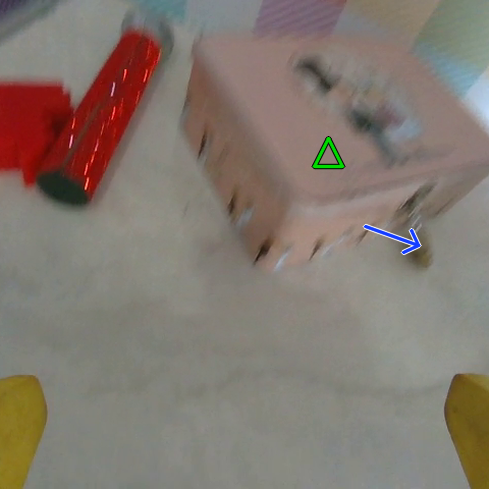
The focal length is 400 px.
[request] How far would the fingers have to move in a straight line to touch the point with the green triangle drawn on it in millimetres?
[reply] That's about 217 millimeters.
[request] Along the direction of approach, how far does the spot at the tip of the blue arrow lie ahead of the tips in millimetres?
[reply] 246 millimeters.
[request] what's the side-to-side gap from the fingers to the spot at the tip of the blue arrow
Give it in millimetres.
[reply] Around 154 millimeters right.
